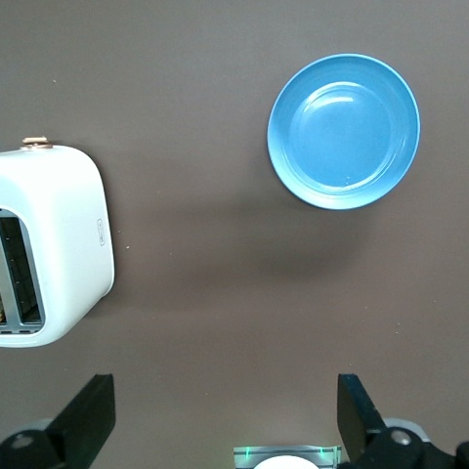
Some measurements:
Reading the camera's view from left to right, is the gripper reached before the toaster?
no
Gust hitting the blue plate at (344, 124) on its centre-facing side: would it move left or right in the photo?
right
